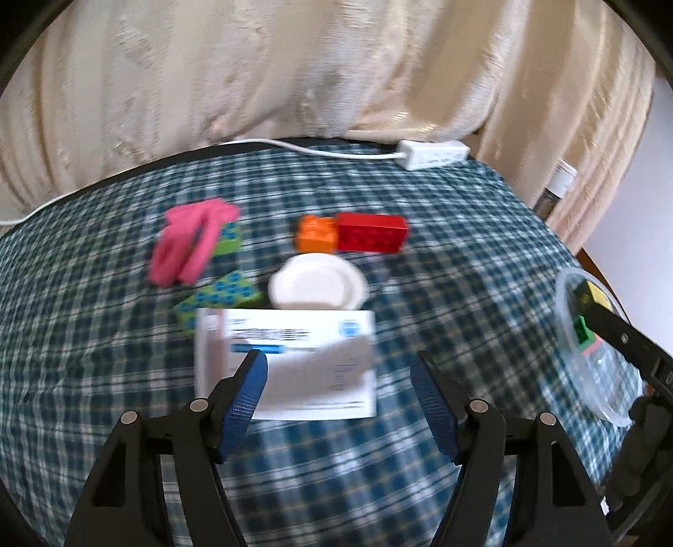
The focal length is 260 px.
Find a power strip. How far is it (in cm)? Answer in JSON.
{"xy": [414, 154], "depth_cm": 35.3}
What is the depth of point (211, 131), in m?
0.33
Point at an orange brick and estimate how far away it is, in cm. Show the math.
Position in the image: (316, 234)
Edge pixels: (297, 234), (337, 234)
Apparent size = 337 - 297 = 40 px
Actual size: about 3.5 cm
Depth = focal length * actual size / apparent size = 260 * 3.5 / 40 = 22.8 cm
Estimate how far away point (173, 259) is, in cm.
17.8
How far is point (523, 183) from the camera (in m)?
0.48
